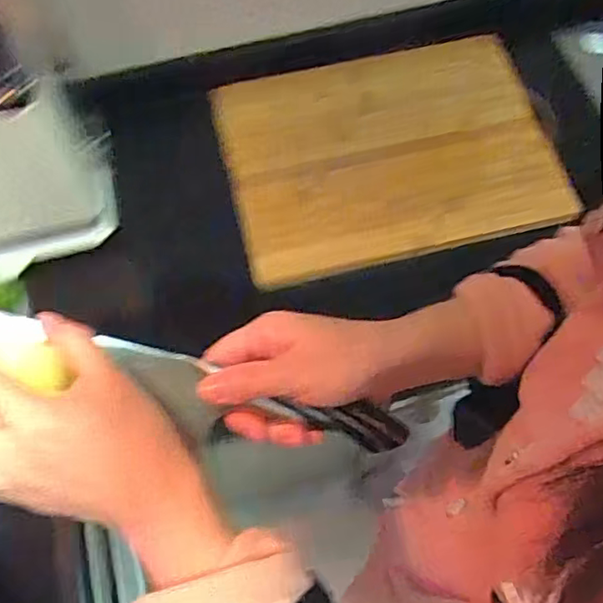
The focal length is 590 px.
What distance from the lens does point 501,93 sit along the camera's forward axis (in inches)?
31.36

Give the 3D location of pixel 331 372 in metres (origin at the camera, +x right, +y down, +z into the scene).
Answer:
(0.017, 0.040, 0.338)

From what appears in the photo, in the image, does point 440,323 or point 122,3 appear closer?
point 440,323

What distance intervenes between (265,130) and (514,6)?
420 millimetres

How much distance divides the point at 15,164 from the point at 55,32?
19.7 cm

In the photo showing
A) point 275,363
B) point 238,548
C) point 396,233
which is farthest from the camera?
point 396,233

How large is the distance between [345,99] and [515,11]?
29.8cm

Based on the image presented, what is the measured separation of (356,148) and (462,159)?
0.14 meters

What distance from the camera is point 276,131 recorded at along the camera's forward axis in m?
0.77

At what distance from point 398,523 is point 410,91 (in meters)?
0.55

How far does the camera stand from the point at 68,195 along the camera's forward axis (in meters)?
0.75

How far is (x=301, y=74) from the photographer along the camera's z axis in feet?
2.67

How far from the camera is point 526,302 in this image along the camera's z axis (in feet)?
1.25

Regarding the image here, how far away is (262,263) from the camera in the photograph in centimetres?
68.5

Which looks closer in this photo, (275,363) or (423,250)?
(275,363)

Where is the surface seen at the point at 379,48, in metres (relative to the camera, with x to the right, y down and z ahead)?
(0.115, -0.373, 0.874)

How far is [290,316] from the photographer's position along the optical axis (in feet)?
1.19

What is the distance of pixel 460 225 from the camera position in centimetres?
71.7

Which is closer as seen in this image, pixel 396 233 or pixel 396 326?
pixel 396 326

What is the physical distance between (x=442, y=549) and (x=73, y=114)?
653mm

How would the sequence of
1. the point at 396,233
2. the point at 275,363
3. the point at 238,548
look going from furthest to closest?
the point at 396,233, the point at 275,363, the point at 238,548

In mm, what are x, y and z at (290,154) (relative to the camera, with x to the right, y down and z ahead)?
(-14, -187, 755)

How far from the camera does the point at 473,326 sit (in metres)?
0.37
